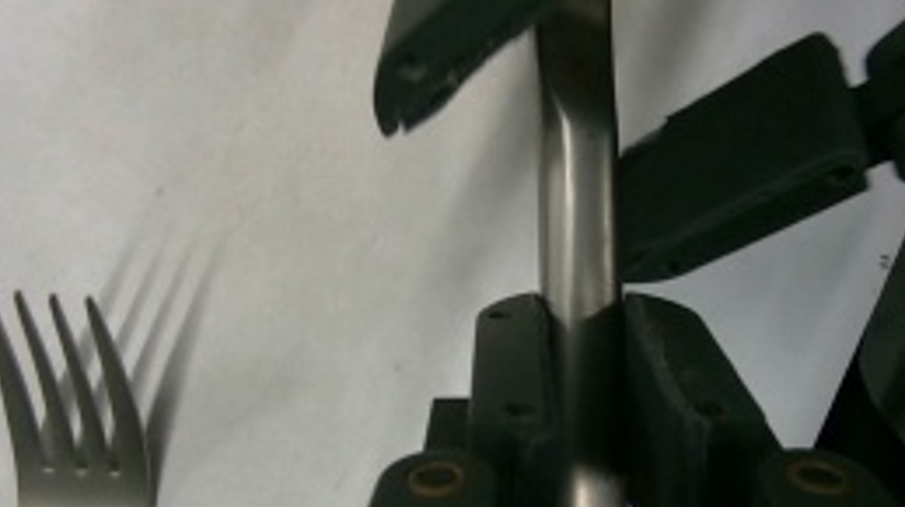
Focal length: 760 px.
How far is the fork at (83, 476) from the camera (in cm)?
13.7
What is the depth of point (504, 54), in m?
0.153
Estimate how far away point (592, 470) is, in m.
0.092
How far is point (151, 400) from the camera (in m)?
0.145
